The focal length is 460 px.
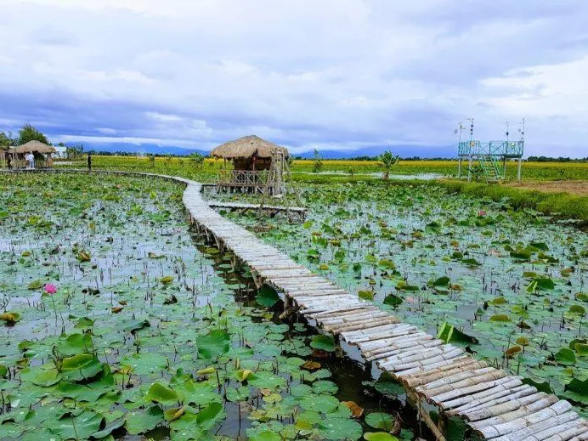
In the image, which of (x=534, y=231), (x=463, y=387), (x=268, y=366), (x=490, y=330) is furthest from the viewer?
(x=534, y=231)

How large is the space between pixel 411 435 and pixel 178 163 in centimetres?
4734

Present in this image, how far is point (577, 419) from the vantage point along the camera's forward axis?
239cm

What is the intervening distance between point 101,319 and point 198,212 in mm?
6061

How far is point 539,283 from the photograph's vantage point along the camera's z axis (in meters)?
4.83

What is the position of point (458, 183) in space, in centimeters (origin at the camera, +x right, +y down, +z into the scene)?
(683, -155, 1903)

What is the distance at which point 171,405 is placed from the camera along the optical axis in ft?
9.60

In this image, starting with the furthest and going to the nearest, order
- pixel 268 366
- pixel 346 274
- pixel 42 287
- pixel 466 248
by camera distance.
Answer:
pixel 466 248
pixel 346 274
pixel 42 287
pixel 268 366

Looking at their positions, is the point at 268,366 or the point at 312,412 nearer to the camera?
the point at 312,412

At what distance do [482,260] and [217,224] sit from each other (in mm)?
4559

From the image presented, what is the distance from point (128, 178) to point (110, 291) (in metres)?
19.9

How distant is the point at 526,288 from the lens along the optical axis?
4.99 metres

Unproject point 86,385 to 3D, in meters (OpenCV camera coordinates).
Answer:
(-1.32, 1.05, 2.91)

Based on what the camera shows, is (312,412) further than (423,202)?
No

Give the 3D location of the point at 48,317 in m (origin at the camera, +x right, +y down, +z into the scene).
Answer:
(-2.30, 0.91, 4.29)

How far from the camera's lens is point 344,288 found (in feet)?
17.7

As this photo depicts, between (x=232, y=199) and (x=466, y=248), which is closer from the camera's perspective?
(x=466, y=248)

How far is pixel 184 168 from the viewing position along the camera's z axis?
3709 cm

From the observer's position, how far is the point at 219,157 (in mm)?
17578

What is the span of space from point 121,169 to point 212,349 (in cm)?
3147

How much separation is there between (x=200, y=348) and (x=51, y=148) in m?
31.6

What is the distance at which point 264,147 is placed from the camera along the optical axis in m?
16.3

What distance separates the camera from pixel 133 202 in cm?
1315
